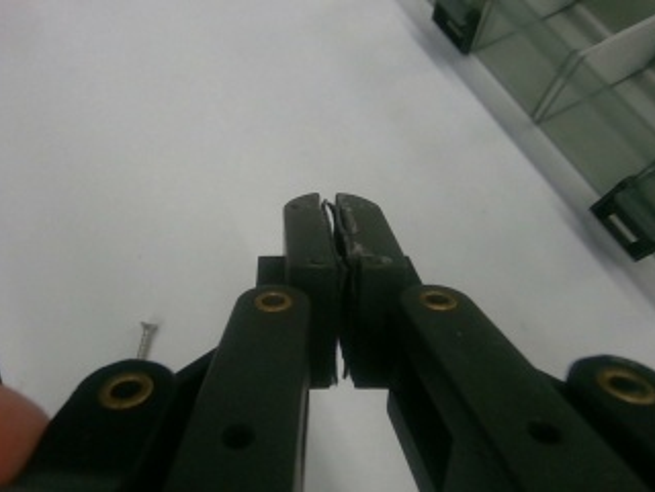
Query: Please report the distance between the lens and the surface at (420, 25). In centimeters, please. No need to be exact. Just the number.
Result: 23
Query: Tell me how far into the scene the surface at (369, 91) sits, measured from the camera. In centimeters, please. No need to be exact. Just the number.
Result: 21
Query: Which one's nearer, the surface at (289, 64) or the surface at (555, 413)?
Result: surface at (555, 413)
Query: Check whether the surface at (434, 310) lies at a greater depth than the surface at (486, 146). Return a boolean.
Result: false
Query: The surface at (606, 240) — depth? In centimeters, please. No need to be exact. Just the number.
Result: 19
